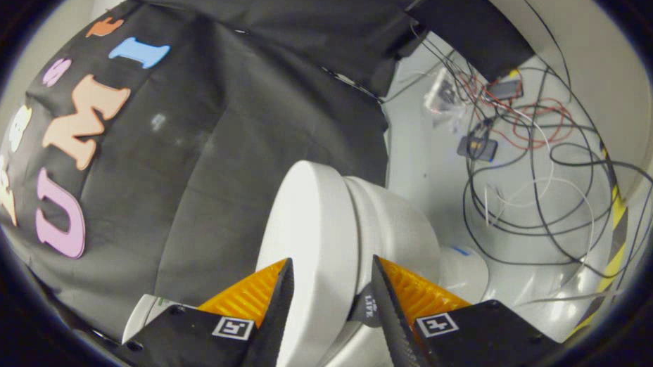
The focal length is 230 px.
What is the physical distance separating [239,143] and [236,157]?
2.27 inches

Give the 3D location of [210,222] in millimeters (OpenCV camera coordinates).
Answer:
(-356, 140, 633)

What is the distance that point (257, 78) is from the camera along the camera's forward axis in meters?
0.804

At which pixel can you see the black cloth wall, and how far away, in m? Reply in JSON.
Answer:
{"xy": [217, 136], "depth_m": 0.707}

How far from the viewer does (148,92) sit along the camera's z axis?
1.877ft

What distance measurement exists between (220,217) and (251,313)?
0.647m

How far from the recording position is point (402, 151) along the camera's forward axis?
2.548 feet

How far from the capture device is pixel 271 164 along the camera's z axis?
2.544 ft

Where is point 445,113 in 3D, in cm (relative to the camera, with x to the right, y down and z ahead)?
(35.6, -23.9, 59.8)

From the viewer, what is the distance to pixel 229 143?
28.39 inches

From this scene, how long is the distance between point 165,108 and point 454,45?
2.902ft

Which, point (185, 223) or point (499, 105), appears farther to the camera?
point (185, 223)

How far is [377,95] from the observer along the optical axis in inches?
39.52

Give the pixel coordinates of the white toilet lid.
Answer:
(312, 221)

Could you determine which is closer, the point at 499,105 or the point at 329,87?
the point at 499,105

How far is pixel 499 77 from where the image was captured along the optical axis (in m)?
0.384

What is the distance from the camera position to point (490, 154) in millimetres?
408

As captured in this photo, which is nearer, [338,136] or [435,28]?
[435,28]

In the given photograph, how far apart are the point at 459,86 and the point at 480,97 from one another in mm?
106
